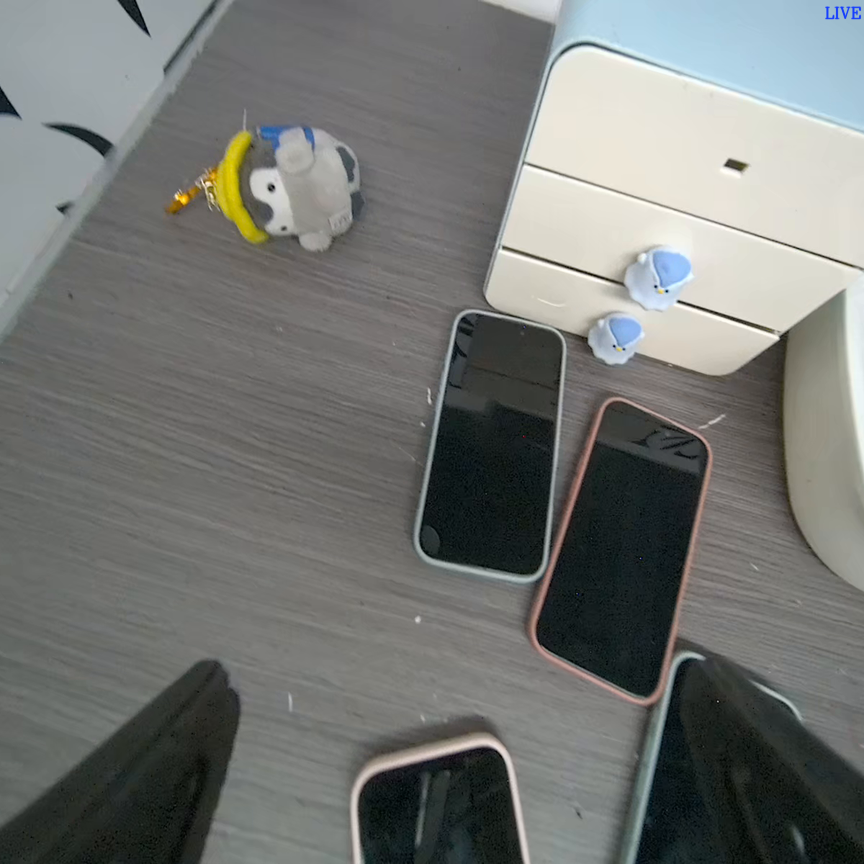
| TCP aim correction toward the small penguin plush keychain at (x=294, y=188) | Left 0.09 m; up 0.07 m. |
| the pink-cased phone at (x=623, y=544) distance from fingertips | 0.21 m. |
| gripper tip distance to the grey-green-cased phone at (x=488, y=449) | 0.19 m. |
